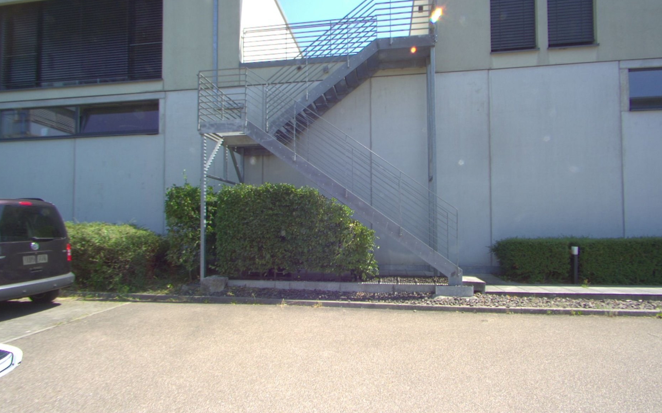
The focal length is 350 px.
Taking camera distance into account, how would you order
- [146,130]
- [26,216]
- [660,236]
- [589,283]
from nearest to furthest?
[26,216] → [589,283] → [660,236] → [146,130]

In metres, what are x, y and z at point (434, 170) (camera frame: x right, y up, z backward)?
(2.26, 0.76, -7.66)

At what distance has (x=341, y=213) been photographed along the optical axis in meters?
6.60

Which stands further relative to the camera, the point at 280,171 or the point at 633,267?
the point at 280,171

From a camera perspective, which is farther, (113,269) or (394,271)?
(394,271)

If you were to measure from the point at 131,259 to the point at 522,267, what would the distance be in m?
8.02

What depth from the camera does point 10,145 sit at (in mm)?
10627

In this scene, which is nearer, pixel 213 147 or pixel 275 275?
pixel 275 275

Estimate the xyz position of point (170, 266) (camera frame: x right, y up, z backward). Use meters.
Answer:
(-3.86, -1.38, -8.33)

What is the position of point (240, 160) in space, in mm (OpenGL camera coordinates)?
(-2444, 1185, -9454)

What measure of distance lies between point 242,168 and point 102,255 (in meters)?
3.69

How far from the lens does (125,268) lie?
23.6ft

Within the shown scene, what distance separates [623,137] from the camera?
8.06m

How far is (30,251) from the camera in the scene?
5.57 m

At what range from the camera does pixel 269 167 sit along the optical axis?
9323 millimetres

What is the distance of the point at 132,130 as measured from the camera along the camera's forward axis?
10098 mm

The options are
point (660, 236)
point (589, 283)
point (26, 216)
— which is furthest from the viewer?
point (660, 236)

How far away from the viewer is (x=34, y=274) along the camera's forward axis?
18.4 ft

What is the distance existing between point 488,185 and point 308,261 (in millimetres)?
4765

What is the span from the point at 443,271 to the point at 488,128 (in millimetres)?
4073

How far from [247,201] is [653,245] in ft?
26.0

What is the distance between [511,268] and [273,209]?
5.12 m

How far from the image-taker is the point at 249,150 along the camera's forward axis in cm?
937
